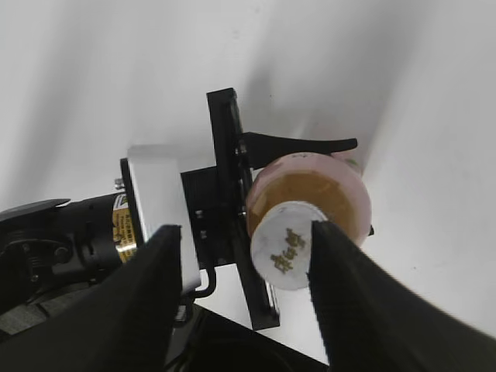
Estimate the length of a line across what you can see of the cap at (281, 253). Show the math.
True size ≈ 3.2 cm
Edge pixels: (273, 285), (297, 200)
Size in pixels = √((297 - 273)² + (285 - 200)²) = 88 px
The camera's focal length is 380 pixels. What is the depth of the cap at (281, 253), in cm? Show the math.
Depth = focal length × true size / size in pixels = 380 × 3.2 / 88 = 13.8 cm
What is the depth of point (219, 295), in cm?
38.2
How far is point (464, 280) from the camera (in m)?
0.320
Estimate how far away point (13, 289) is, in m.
0.227
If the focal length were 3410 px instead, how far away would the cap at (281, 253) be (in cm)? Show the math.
Depth = focal length × true size / size in pixels = 3410 × 3.2 / 88 = 124.0 cm
